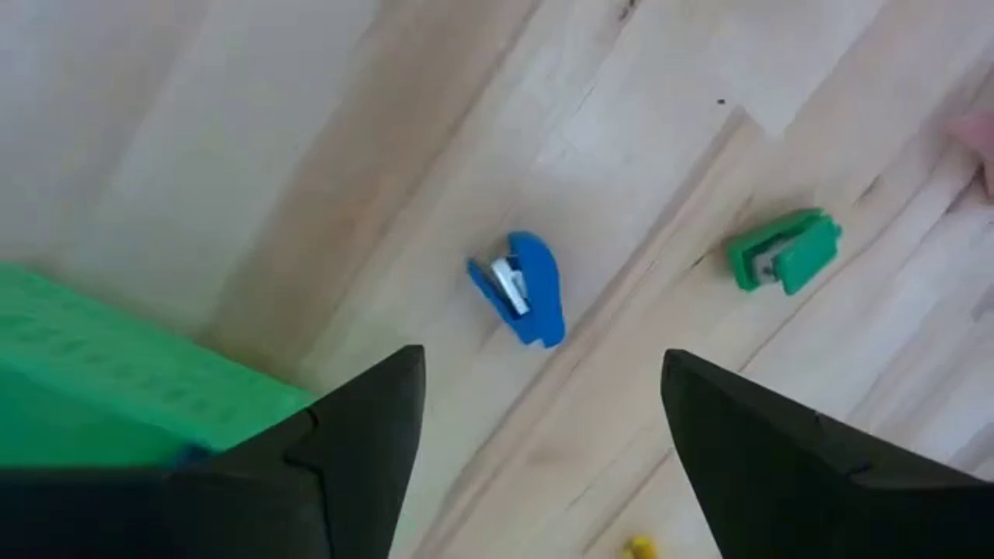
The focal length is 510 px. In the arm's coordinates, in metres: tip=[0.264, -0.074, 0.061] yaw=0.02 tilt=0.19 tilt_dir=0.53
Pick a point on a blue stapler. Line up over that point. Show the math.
Blue stapler: pixel (519, 284)
Where the gripper would land: (499, 290)
Offset right in the image ≈ 0.006 m
Offset up in the image ≈ 0.002 m
Image right, in the arm's axes = (cos(yaw), sin(yaw)) = (cos(0.02), sin(0.02)) = (1.000, 0.020)
Image up, in the arm's axes = (-sin(yaw), cos(yaw)) = (-0.020, 1.000)
Move = offset right × image right + offset up × image up = 0.006 × (1.000, 0.020) + 0.002 × (-0.020, 1.000) = (0.006, 0.002) m
Goal = tip + move = (0.264, -0.074) + (0.006, 0.002) = (0.270, -0.072) m
Length of the move = √(0.006² + 0.002²) = 0.006 m
Lined up to begin with (within 0.02 m)? 0.006 < 0.02, so yes
